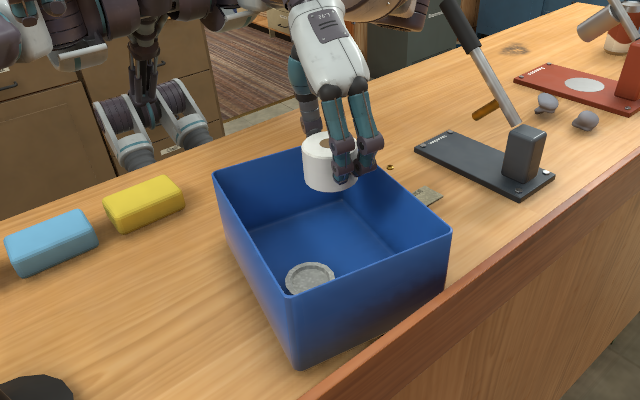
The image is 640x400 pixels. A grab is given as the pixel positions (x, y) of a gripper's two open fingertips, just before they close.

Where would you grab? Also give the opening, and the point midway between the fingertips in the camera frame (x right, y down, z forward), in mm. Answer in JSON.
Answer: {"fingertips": [[502, 141], [545, 157]], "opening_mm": 72, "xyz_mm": [318, -80, 739]}

